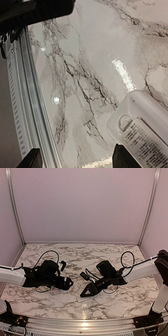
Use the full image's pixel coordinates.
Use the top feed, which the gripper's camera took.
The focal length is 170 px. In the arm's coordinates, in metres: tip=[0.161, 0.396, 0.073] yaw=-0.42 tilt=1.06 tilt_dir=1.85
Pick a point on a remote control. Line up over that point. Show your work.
Remote control: pixel (160, 146)
Going straight down, the gripper lands at: (117, 144)
Error right in the picture ≈ 0.036 m
Error up in the picture ≈ 0.000 m
Picture right, in the arm's axes = (cos(yaw), sin(yaw)) = (cos(-0.42), sin(-0.42)) = (0.913, -0.408)
Picture up, in the arm's axes = (-sin(yaw), cos(yaw)) = (0.408, 0.913)
Move = error right × picture right + error up × picture up = 0.036 × (0.913, -0.408) + 0.000 × (0.408, 0.913) = (0.033, -0.015) m
New position = tip + move = (0.161, 0.396) + (0.033, -0.015) = (0.194, 0.381) m
Distance to move = √(0.033² + (-0.015)²) = 0.036 m
Already lined up (within 0.02 m)? 0.036 ≥ 0.02, so no
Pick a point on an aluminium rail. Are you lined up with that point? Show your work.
Aluminium rail: pixel (24, 101)
Going straight down, the gripper lands at: (117, 144)
Error right in the picture ≈ -0.219 m
Error up in the picture ≈ 0.049 m
Picture right, in the arm's axes = (cos(yaw), sin(yaw)) = (cos(-0.42), sin(-0.42)) = (0.913, -0.408)
Picture up, in the arm's axes = (-sin(yaw), cos(yaw)) = (0.408, 0.913)
Move = error right × picture right + error up × picture up = -0.219 × (0.913, -0.408) + 0.049 × (0.408, 0.913) = (-0.180, 0.134) m
New position = tip + move = (0.161, 0.396) + (-0.180, 0.134) = (-0.019, 0.530) m
Distance to move = √((-0.180)² + 0.134²) = 0.224 m
Lined up (within 0.02 m)? 0.224 ≥ 0.02, so no
